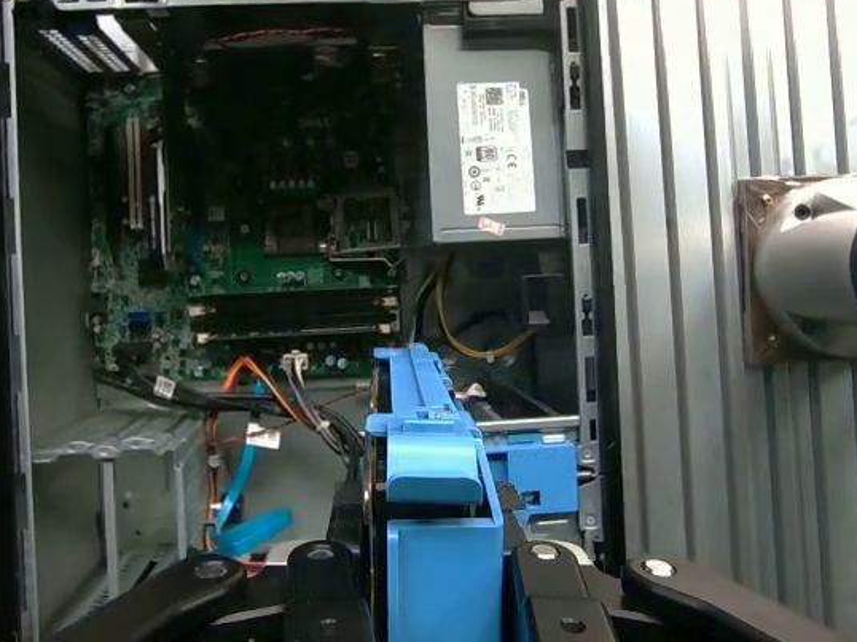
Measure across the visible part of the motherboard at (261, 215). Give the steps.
True size: about 24.5 cm
Opposite edges: (91, 218), (401, 213)
Size in pixels = sqrt((401 - 91)^2 + (218 - 213)^2) = 310 px
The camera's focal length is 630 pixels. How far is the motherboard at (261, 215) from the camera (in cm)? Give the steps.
Distance from the camera = focal length * true size / size in pixels = 630 * 24.5 / 310 = 49.8 cm
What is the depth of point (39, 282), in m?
0.402
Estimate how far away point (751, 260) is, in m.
0.538
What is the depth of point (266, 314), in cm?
49.5
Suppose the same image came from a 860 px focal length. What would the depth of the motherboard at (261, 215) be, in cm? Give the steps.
Distance from the camera = focal length * true size / size in pixels = 860 * 24.5 / 310 = 68.0 cm
